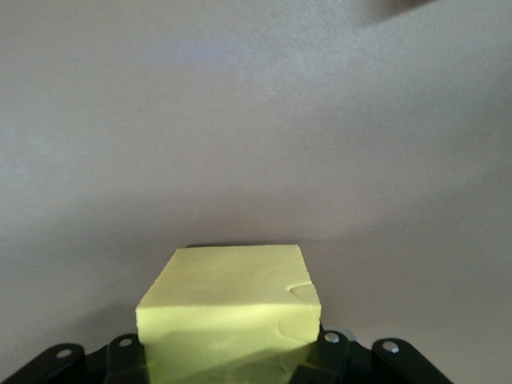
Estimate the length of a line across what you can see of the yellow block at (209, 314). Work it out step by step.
Physical size ≈ 6.3 cm
Edges: (137, 314), (319, 314)
Size in pixels = 319 − 137 = 182 px
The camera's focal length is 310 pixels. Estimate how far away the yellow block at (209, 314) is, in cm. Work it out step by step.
Depth = focal length × physical size / size in pixels = 310 × 6.3 / 182 = 10.7 cm
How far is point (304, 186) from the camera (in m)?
0.16
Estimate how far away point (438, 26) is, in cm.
15.5
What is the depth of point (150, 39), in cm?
14.7
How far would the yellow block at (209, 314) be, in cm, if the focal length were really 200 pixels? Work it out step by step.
Depth = focal length × physical size / size in pixels = 200 × 6.3 / 182 = 6.9 cm
